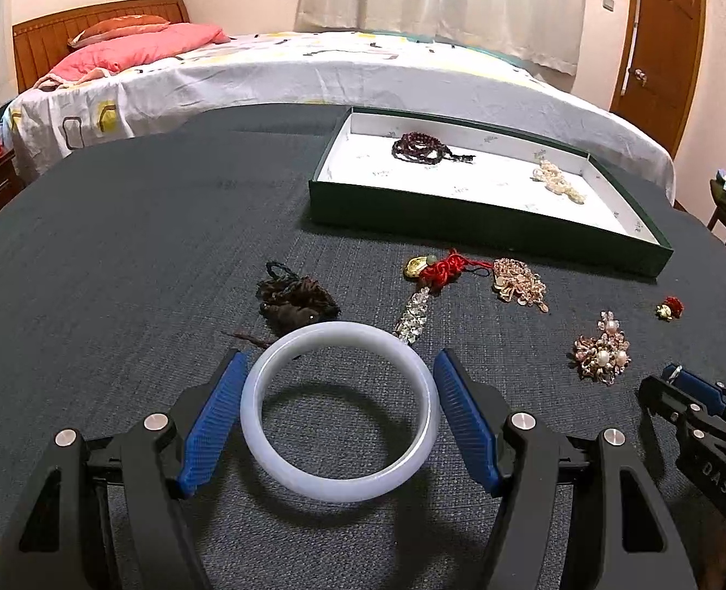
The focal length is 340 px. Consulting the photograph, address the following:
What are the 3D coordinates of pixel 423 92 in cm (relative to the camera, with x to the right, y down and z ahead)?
(11.3, -35.8, 51.6)

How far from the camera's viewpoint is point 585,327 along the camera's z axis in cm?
18.6

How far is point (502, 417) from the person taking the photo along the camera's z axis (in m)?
0.077

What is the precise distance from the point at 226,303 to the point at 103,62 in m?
1.176

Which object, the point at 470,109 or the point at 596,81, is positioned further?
the point at 596,81

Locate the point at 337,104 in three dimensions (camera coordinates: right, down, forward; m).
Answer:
(-0.042, -0.333, 0.522)

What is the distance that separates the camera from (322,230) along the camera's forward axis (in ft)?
0.764

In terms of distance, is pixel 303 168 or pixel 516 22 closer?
pixel 303 168

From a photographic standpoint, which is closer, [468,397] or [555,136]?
[468,397]

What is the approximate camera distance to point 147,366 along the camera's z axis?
144 mm

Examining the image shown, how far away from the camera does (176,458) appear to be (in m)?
0.061

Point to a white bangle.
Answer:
(339, 411)

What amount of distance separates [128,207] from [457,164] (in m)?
0.336

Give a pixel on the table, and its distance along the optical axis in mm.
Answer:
(123, 245), 207 mm

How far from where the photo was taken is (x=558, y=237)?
0.220 meters

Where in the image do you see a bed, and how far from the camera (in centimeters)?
(287, 77), 52.4 centimeters

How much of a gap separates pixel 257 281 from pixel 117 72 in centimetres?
108.3

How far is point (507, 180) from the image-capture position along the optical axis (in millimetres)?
321

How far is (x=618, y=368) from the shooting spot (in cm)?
16.0

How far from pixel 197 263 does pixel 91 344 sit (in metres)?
0.089
